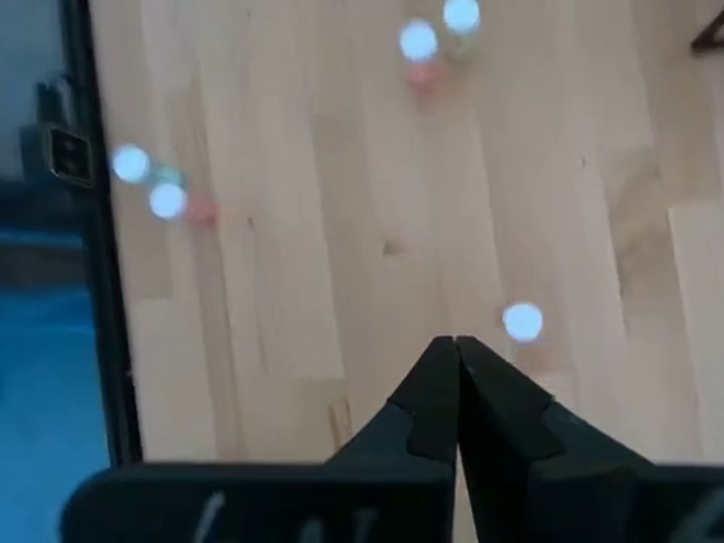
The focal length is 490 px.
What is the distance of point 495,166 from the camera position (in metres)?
0.40

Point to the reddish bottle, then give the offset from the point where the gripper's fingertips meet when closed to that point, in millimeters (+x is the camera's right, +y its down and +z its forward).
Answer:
[524,320], offset (92, 16, 224)

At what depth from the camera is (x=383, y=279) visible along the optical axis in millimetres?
411

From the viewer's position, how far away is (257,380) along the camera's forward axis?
0.43 m

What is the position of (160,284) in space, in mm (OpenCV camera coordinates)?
(-177, 11, 450)

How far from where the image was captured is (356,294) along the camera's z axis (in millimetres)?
415

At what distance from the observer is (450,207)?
403 millimetres

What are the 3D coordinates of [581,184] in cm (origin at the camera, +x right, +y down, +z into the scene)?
(18.0, -7.1, 38.3)

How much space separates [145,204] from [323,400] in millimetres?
236

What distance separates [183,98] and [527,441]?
46.6cm

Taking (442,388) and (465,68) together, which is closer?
(442,388)

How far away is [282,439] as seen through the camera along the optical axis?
1.385 ft

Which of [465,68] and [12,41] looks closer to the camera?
[465,68]

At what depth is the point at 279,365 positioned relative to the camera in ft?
1.40

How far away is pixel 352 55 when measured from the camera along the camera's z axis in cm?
42.2

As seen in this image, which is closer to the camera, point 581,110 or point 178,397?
point 581,110

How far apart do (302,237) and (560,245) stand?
0.22 metres

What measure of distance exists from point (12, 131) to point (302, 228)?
0.29m
